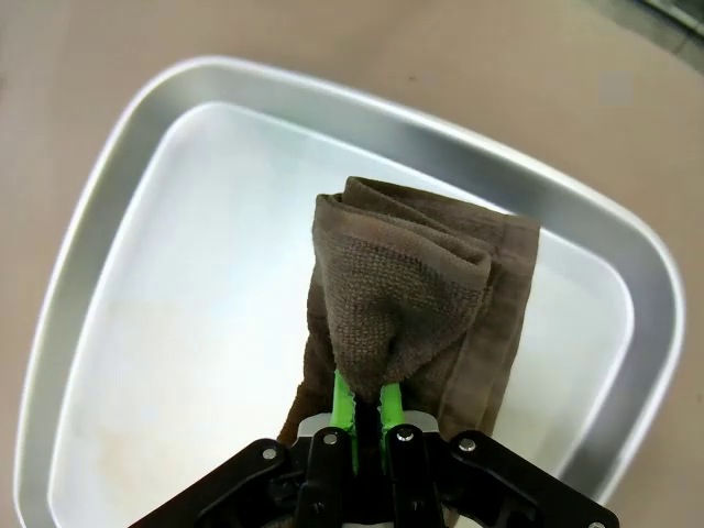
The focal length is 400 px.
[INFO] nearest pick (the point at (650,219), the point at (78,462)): the point at (650,219)
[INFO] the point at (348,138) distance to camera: 18.1 centimeters
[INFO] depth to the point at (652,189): 15.7 centimeters
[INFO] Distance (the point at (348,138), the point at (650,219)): 15.3 centimeters
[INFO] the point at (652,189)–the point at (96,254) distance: 29.6 centimeters
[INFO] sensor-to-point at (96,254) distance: 19.4 centimeters
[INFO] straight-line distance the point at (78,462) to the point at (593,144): 34.9 centimeters
